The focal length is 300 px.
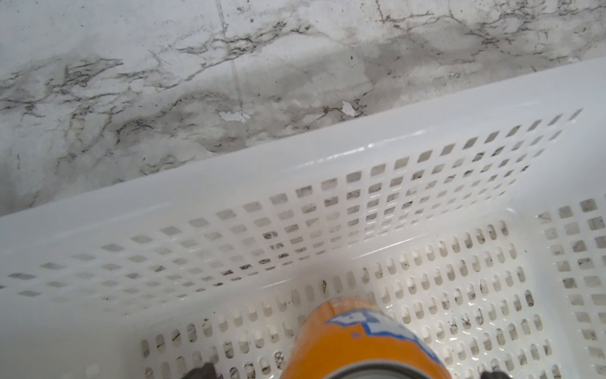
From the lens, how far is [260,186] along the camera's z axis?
11.1cm

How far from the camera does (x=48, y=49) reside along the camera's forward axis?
25.3cm

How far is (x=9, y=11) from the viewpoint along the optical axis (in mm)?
263

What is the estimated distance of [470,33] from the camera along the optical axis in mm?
237

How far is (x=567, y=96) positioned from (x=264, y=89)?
186mm

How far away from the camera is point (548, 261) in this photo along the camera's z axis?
17.2cm

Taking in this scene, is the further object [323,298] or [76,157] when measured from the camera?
[76,157]

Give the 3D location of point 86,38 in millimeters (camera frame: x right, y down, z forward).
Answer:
(-155, -102, 254)

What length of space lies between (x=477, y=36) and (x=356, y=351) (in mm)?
259

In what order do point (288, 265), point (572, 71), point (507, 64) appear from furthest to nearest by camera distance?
point (507, 64) > point (288, 265) > point (572, 71)

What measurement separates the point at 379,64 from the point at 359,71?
0.056 feet

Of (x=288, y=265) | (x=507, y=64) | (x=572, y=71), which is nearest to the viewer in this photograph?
(x=572, y=71)

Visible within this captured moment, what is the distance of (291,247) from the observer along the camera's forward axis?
0.161 metres

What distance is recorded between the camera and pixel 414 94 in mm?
227

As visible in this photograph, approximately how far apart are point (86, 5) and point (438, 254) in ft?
1.023

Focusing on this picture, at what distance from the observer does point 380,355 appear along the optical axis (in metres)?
0.077

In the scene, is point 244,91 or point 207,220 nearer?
point 207,220

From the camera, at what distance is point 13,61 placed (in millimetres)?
252

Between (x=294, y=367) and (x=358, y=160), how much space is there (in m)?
0.070

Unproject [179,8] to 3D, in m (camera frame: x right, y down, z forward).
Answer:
(-0.092, -0.129, 0.257)

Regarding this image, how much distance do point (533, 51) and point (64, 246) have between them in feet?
1.050

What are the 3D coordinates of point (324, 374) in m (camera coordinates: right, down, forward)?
(0.006, 0.048, 0.078)
